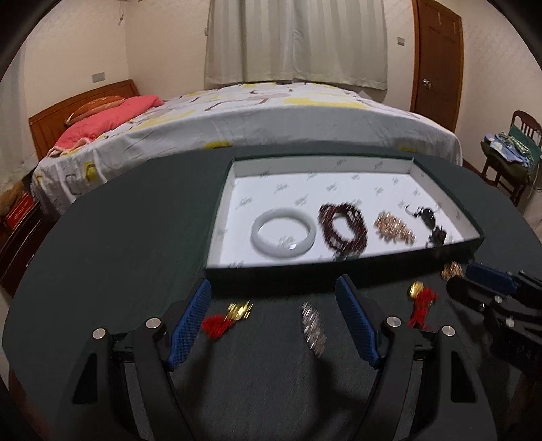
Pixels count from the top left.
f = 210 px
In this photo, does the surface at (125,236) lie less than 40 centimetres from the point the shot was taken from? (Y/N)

Y.

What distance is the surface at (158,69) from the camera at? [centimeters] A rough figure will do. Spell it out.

One hundred thirty-six centimetres.

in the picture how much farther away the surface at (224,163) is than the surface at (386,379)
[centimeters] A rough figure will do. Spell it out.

Thirty-seven centimetres.

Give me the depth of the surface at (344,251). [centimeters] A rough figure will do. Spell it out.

Twenty centimetres.

